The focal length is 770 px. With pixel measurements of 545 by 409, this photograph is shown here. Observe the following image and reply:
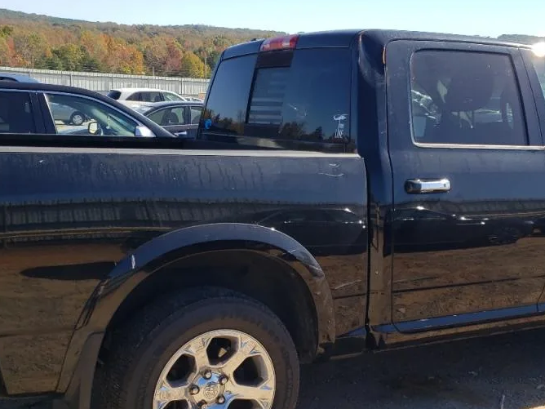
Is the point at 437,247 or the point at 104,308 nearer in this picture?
the point at 104,308

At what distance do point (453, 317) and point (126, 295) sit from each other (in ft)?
5.63

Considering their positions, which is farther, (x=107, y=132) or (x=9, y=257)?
(x=107, y=132)

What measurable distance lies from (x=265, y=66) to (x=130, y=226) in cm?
166

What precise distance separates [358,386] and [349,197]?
1.53 metres

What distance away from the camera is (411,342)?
3.76 metres

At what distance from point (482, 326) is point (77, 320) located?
2.10 meters

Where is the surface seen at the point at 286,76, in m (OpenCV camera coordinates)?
(0.08, -0.68, 4.12)

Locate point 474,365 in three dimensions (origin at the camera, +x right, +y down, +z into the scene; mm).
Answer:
(1298, 1032, 4810)

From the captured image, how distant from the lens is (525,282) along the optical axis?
4.00m

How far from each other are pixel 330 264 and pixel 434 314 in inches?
28.4

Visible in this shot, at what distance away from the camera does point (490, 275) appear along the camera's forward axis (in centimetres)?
388

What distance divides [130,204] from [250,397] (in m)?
1.00

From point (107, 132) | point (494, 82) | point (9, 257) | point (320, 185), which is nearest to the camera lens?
point (9, 257)

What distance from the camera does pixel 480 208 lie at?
378 cm

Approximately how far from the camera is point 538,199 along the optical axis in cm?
396

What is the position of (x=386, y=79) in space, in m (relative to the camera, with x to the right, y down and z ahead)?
(0.54, -0.59, 3.68)

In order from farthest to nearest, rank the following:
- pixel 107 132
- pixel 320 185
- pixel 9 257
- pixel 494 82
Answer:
pixel 107 132 → pixel 494 82 → pixel 320 185 → pixel 9 257

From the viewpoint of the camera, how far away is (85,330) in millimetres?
2962

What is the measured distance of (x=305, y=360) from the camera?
365 cm

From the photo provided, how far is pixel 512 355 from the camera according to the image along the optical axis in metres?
5.02

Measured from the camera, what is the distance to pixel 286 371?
11.0 feet
